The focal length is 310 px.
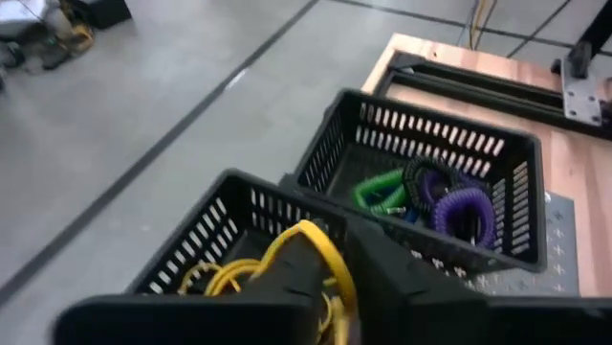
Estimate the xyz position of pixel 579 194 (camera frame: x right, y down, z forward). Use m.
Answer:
(0.375, 0.025, 0.423)

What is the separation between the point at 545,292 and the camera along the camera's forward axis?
211mm

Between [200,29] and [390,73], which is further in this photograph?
[200,29]

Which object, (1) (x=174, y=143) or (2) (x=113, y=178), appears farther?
(1) (x=174, y=143)

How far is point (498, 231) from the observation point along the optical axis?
0.724ft

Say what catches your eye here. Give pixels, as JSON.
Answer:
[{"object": "yellow rubber band", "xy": [323, 251]}]

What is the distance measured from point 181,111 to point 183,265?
5.828ft

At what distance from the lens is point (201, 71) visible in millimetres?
2033

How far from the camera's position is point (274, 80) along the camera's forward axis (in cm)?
197.0

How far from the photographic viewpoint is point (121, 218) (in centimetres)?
134.1

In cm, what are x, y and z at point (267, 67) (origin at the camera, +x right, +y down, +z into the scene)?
(-27.5, -71.9, 206.2)

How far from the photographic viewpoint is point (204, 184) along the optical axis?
145.7cm

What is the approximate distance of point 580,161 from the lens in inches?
18.05

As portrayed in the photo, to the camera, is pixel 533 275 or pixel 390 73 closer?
pixel 533 275

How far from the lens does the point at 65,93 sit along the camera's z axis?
1903 mm

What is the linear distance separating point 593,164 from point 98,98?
89.12 inches

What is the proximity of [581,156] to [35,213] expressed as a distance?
1874 mm

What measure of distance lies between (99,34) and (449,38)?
264.3 cm
